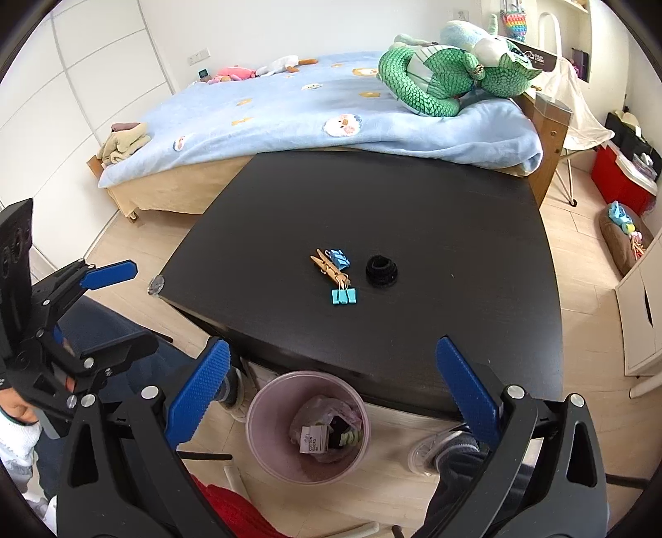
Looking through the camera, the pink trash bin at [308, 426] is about 50.1 cm away.
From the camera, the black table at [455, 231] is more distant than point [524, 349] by 10.9 cm.
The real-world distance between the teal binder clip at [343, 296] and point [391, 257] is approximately 8.1 cm.
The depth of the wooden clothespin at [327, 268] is 29.5 cm.
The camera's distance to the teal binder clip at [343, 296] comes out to 27.6 cm.
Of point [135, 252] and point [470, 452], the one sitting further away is point [135, 252].
